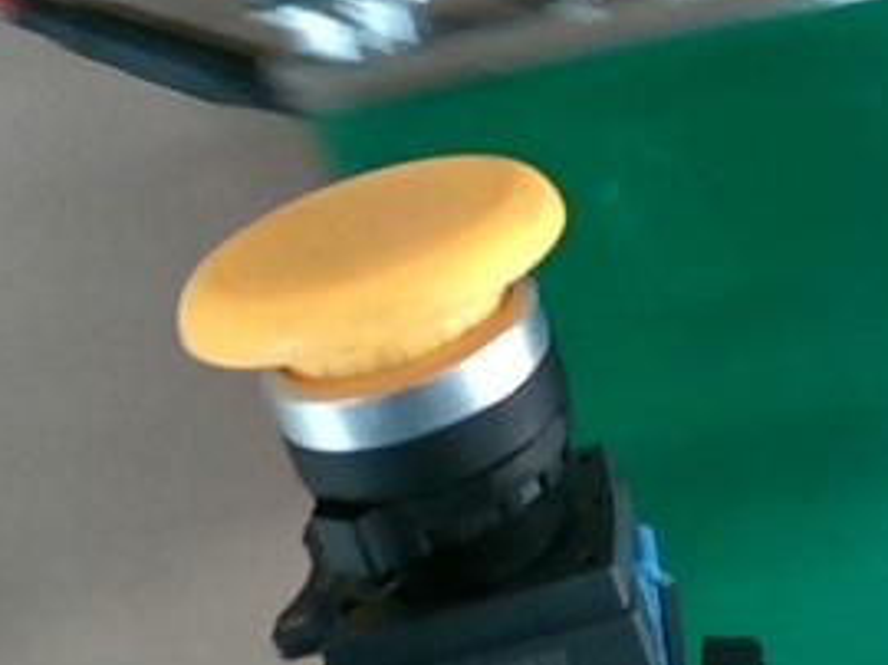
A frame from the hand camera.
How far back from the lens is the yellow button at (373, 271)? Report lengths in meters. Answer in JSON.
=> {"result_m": 0.120}
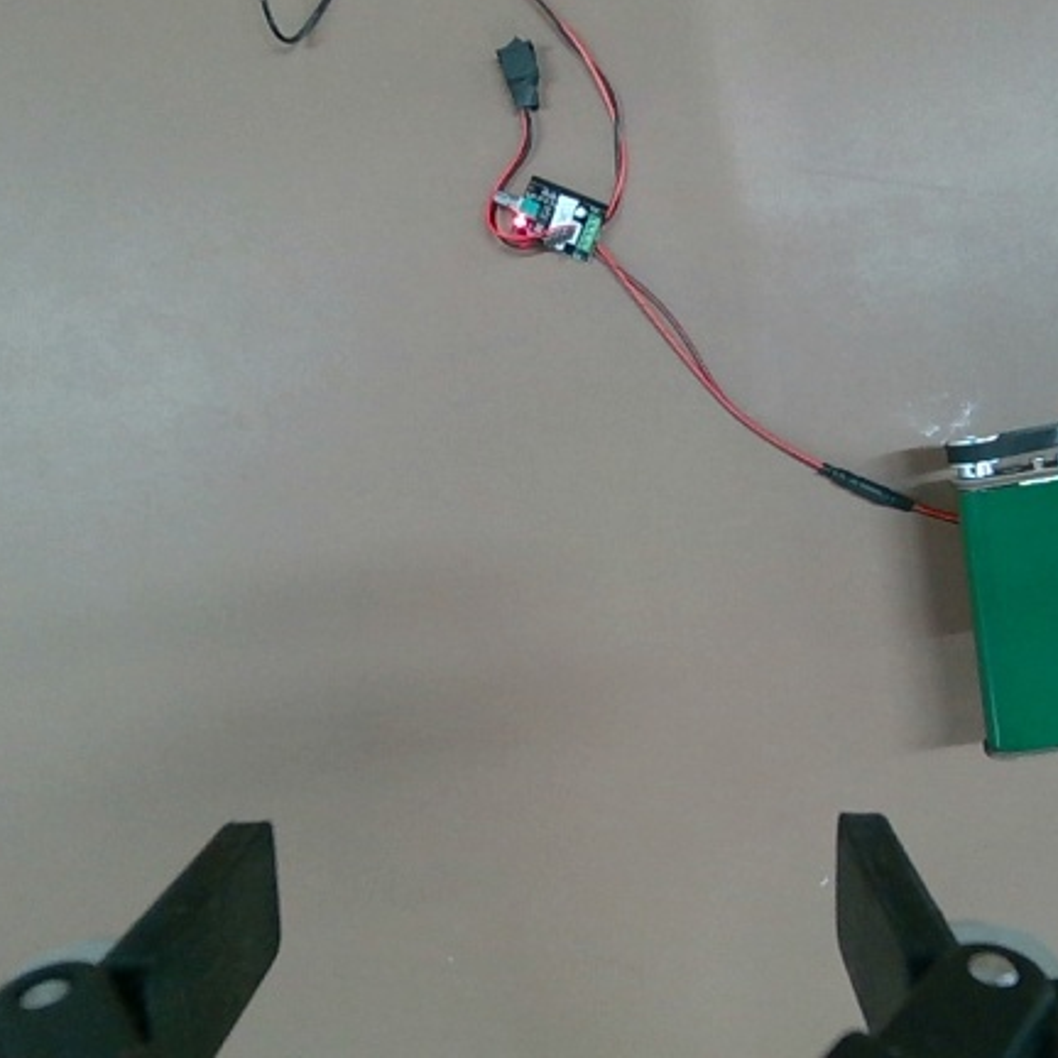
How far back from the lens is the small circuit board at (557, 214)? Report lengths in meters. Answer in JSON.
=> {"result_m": 0.552}
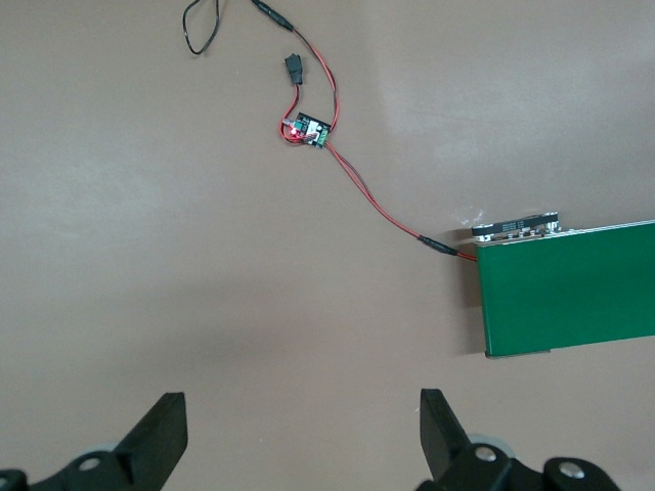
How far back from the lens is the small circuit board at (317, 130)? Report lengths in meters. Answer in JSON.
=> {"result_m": 0.547}
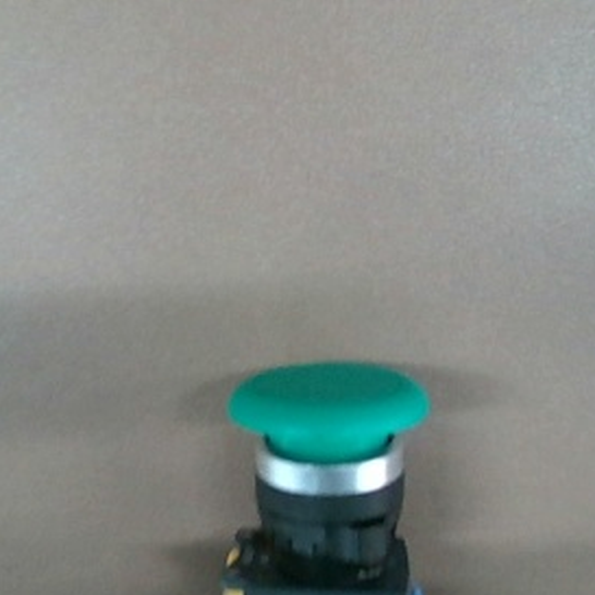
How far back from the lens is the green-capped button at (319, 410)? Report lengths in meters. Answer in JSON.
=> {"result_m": 0.162}
